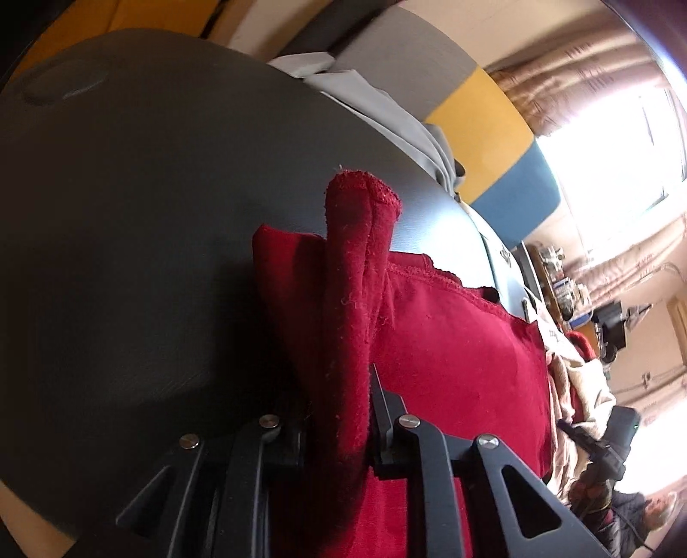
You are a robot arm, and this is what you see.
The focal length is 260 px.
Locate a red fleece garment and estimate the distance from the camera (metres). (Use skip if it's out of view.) (350, 326), 0.099 m
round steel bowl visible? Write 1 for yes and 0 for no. 0
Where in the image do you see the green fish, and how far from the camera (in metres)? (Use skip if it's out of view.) skip
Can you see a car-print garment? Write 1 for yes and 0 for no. 0
